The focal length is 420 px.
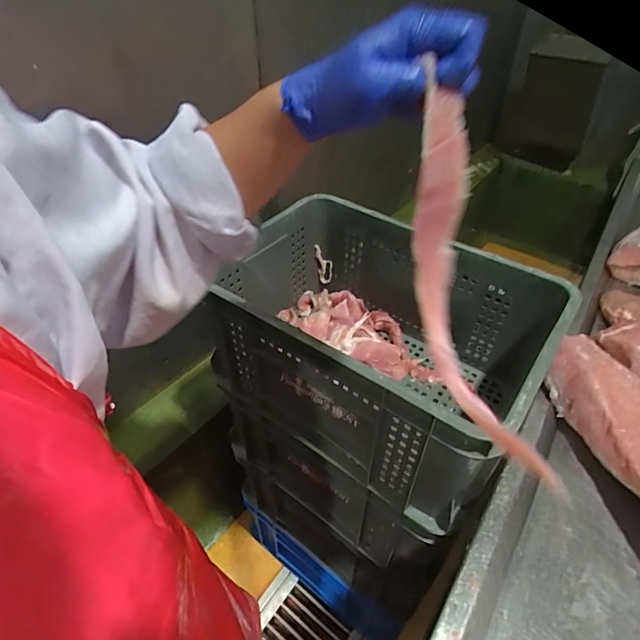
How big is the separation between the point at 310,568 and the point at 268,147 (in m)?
1.080

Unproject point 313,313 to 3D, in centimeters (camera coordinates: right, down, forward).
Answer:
(-1.4, -1.4, 90.5)

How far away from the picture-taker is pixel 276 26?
2.270 ft

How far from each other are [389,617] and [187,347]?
0.874 m

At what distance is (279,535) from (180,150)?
1.037 meters

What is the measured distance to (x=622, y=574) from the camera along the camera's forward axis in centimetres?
51.3

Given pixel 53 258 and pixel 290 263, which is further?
pixel 290 263

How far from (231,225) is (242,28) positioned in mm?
607

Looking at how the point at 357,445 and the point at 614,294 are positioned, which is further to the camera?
the point at 614,294

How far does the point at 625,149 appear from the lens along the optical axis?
216.4 centimetres

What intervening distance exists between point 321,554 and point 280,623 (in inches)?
14.71

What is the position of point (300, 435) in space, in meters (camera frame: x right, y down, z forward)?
(-0.033, 0.192, 0.705)

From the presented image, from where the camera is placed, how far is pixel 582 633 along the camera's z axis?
462 mm

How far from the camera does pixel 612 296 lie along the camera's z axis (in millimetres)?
880

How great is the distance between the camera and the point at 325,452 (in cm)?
68.5

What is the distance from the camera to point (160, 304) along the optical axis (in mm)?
383

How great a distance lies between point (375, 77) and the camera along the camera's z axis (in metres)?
0.295

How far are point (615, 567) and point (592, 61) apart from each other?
7.531ft

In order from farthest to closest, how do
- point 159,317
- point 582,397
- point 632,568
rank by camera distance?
point 582,397, point 632,568, point 159,317

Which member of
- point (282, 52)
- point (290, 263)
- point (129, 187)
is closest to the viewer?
point (129, 187)

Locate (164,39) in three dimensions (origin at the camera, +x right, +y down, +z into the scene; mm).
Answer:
(-277, -500, 751)

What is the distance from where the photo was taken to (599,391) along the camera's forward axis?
605mm

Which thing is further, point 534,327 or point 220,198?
point 534,327
